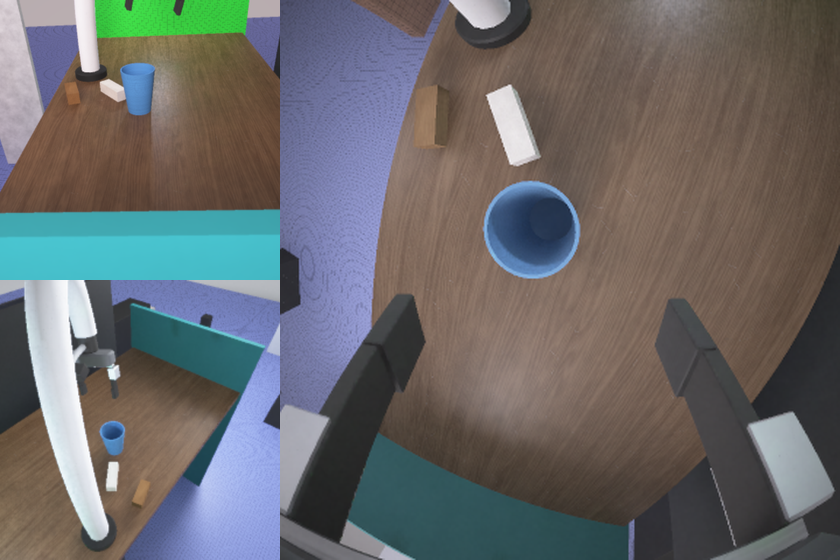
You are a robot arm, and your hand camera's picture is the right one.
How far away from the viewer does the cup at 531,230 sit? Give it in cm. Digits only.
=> 31.1
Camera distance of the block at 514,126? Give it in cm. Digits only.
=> 26.2
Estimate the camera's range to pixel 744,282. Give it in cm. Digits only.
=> 29.9
